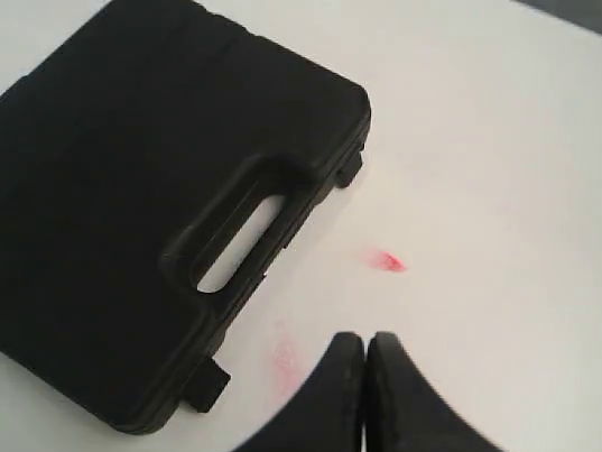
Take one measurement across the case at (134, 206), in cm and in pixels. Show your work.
Actual size ≈ 27.6 cm
Edge pixels: (32, 371), (244, 29)
Size in the image = √((244 - 32)² + (371 - 29)²) = 402 px
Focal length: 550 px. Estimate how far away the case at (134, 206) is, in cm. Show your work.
Depth = focal length × actual size / size in the image = 550 × 27.6 / 402 = 37.8 cm
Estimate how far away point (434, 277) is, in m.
0.404
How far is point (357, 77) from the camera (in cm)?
47.6
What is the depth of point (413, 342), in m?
0.383
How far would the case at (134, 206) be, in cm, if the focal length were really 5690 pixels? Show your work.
Depth = focal length × actual size / size in the image = 5690 × 27.6 / 402 = 390.7 cm
